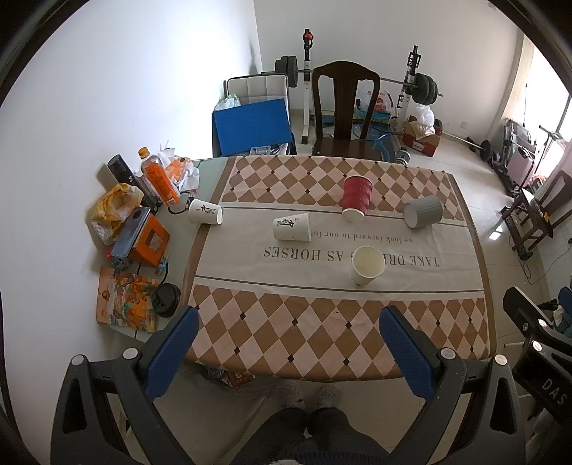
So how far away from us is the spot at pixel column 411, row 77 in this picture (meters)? Somewhere near 1.388 m.
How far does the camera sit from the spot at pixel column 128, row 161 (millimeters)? Maybe 563 mm.
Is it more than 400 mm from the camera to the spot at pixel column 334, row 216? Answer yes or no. yes
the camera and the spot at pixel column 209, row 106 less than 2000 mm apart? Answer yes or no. yes
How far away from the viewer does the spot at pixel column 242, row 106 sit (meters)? Looks like 1.115 m.
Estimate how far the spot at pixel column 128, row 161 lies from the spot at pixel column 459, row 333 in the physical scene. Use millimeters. Close to 1127 mm.
